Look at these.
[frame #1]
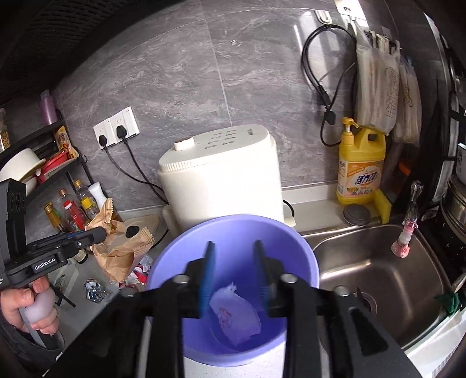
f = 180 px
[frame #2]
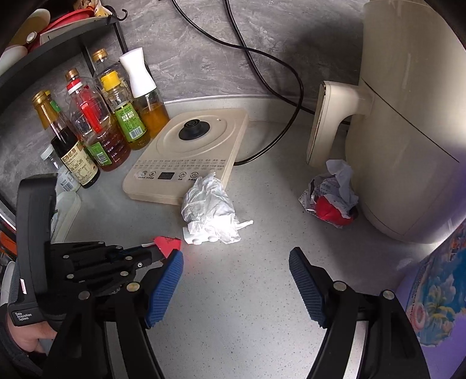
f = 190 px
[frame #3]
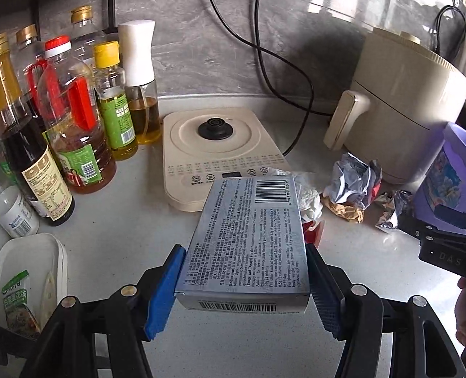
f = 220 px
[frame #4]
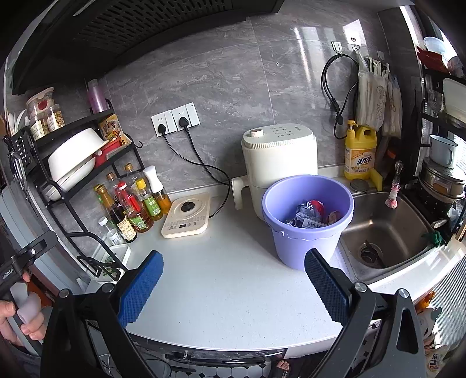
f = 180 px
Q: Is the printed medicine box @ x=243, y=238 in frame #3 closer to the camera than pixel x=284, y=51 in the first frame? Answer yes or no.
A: yes
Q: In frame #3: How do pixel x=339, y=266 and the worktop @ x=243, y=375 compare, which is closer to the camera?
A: the worktop @ x=243, y=375
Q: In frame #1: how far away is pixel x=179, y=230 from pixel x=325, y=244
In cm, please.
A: 36.0cm
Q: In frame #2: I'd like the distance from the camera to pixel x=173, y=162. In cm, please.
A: 26.4cm
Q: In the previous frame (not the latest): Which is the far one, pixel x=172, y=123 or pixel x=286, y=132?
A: pixel x=286, y=132
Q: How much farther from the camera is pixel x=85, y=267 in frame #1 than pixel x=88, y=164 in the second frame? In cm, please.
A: 13.5cm
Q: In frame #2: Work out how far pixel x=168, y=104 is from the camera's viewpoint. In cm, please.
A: 38.0cm
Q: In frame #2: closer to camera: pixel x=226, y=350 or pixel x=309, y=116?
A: pixel x=226, y=350
